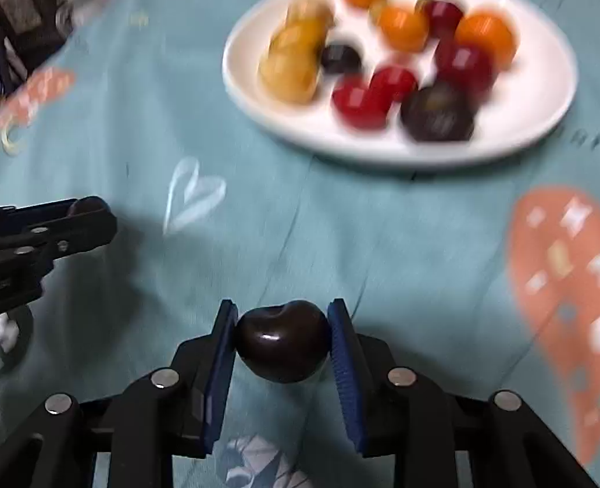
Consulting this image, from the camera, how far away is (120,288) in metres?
0.191

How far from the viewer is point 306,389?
14.7 centimetres

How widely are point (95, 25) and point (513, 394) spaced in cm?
62.4

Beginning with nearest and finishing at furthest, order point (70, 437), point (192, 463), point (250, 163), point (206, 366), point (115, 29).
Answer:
1. point (70, 437)
2. point (206, 366)
3. point (192, 463)
4. point (250, 163)
5. point (115, 29)

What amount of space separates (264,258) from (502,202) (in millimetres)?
130

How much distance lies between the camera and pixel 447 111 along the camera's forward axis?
167mm

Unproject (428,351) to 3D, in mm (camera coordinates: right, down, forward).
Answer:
(56, 47, 144)

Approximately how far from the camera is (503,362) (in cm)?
13.2

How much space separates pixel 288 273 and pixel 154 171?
4.91 inches

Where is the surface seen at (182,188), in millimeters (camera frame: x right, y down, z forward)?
(-75, -35, 216)

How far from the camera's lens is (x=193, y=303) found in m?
0.178

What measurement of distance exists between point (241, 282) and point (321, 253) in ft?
0.140

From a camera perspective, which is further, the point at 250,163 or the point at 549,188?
the point at 250,163

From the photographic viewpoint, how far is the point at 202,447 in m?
0.067

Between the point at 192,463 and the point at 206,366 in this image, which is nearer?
the point at 206,366

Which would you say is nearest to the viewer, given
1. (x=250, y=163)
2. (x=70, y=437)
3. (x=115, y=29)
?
(x=70, y=437)

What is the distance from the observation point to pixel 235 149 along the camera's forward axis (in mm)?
222

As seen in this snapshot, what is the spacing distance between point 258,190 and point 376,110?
8.1cm

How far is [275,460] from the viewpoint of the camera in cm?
13.6

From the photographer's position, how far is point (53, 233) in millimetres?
131

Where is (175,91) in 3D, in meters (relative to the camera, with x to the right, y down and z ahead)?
(-0.105, -0.128, 0.268)

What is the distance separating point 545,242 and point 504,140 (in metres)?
0.056
